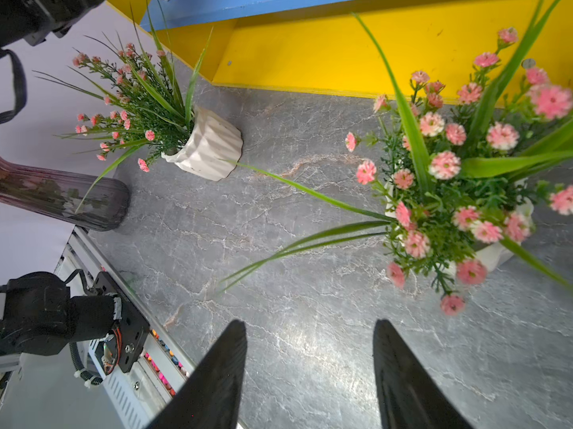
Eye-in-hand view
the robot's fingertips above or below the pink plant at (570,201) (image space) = below
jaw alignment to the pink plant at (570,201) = right 9.8 centimetres; up 3.8 centimetres
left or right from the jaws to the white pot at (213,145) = left
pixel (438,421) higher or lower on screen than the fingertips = lower
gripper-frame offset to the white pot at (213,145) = left 13.1 centimetres; down 2.9 centimetres; forward 28.8 centimetres
